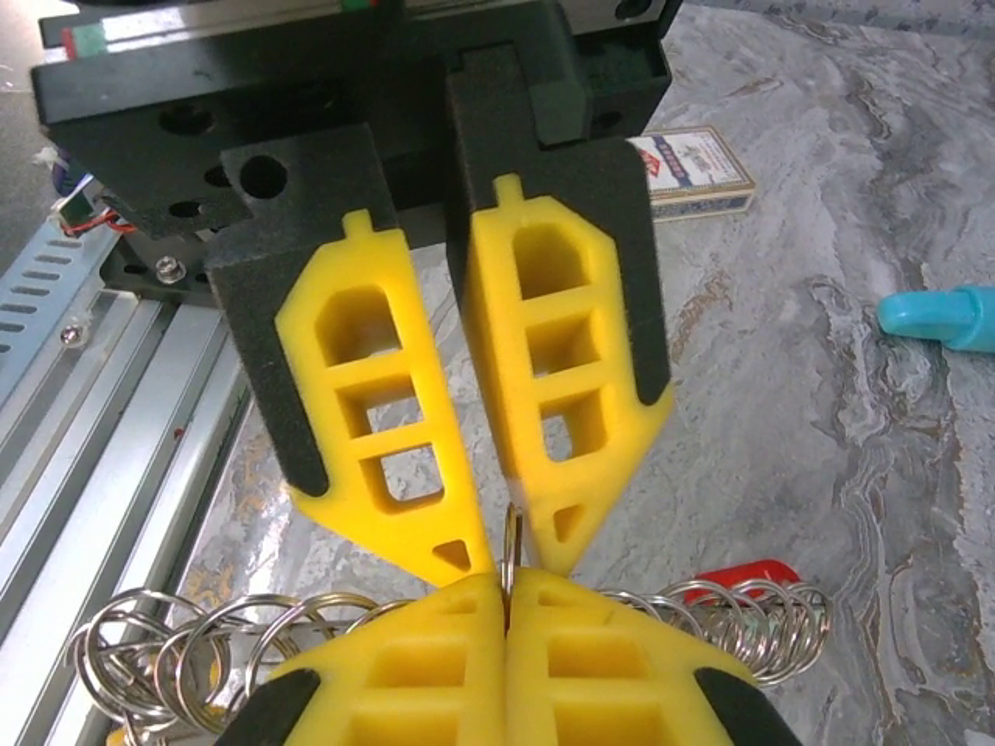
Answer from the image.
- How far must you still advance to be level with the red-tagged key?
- 101 millimeters.
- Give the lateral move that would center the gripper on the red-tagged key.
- Right 100 millimeters.
